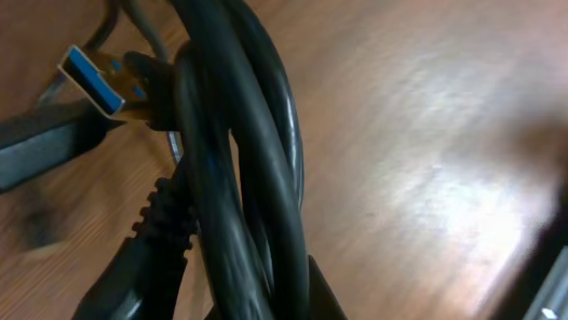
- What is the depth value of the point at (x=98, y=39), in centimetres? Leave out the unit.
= 21.5
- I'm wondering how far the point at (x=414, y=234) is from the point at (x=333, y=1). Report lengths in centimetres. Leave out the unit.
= 19.5
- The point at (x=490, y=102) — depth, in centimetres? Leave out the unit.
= 31.1
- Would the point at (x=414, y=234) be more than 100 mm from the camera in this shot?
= yes
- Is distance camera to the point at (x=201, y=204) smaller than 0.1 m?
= yes
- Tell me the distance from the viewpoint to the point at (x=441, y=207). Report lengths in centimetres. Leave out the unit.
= 29.4
